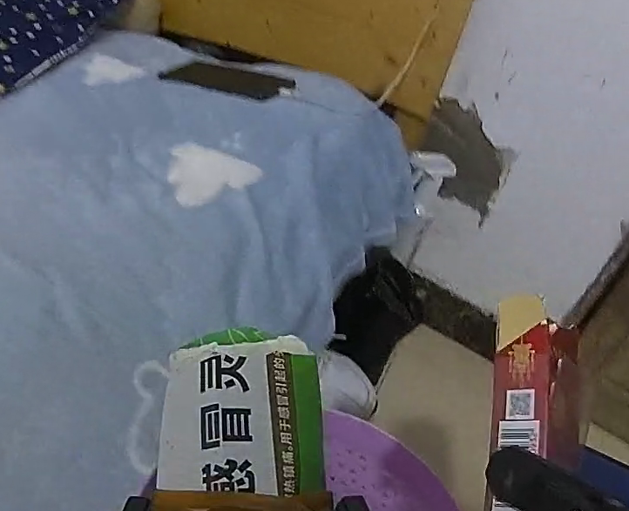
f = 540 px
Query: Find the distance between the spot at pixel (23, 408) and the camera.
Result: Somewhere near 280 mm.
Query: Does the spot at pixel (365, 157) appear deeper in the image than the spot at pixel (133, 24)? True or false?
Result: false
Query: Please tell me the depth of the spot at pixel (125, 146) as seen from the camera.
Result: The spot at pixel (125, 146) sits about 514 mm away.
